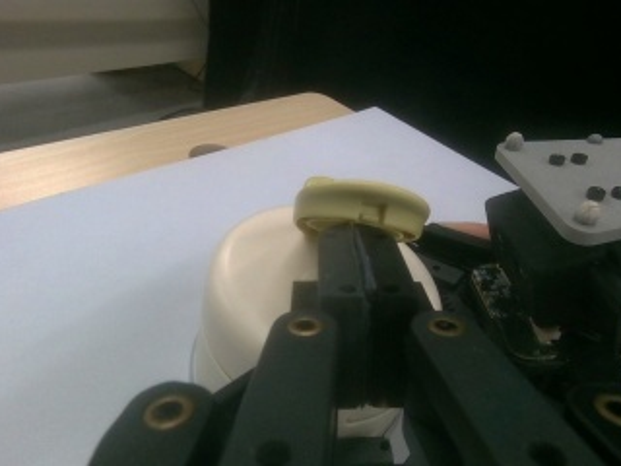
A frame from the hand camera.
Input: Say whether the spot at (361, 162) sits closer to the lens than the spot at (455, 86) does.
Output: yes
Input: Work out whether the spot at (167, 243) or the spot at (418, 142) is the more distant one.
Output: the spot at (418, 142)
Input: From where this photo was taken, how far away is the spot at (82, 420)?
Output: ~0.194 meters
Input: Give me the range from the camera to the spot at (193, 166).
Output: ~0.365 meters
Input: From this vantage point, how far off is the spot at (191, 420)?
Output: ~0.055 meters
